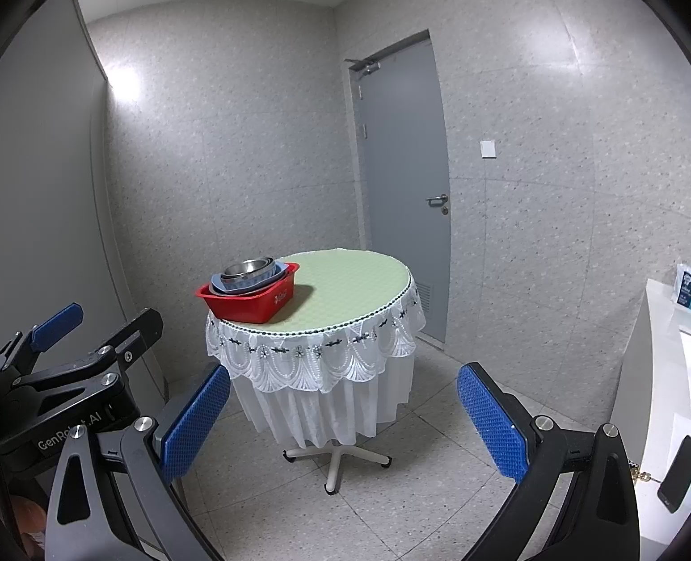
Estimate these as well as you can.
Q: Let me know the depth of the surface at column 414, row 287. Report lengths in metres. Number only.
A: 0.771
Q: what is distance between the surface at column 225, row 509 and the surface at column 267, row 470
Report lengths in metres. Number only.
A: 0.309
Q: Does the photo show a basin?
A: Yep
